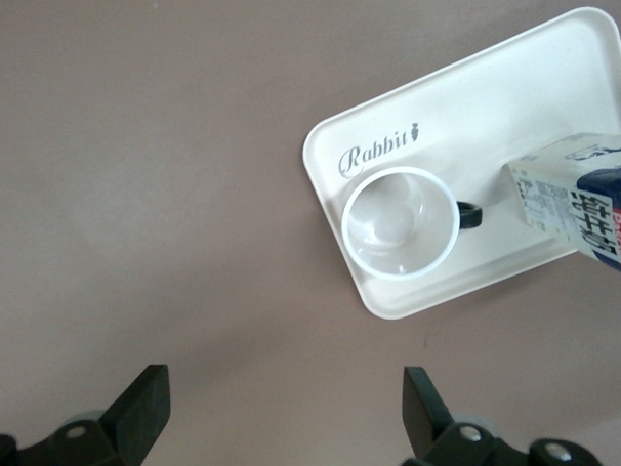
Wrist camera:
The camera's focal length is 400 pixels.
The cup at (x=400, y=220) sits 41.1 cm from the camera.
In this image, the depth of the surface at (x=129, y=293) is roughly 44.0 cm.
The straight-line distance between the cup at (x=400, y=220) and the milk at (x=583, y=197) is 16.5 cm.
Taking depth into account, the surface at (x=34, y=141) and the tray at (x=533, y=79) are 49.9 cm apart.
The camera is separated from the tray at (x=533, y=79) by 37.6 cm.
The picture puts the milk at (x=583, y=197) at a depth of 28.4 cm.
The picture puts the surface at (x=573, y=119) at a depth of 38.3 cm.
